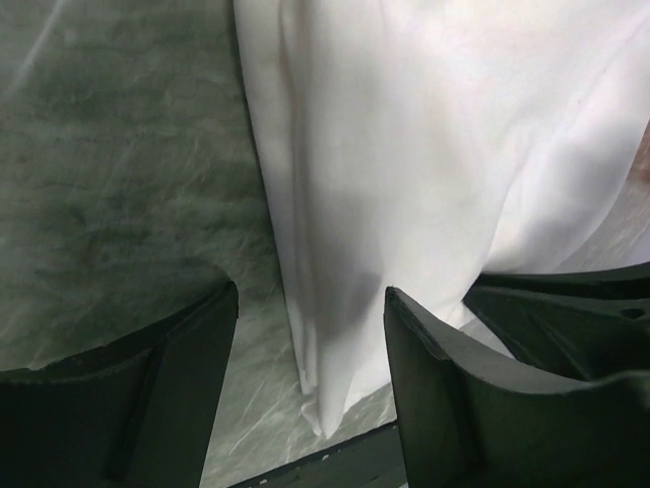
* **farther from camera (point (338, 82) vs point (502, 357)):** Point (338, 82).
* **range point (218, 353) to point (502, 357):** 3.4 inches.
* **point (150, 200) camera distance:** 4.6 inches.
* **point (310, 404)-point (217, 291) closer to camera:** Point (217, 291).
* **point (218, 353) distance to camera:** 5.1 inches.
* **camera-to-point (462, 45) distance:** 5.5 inches.
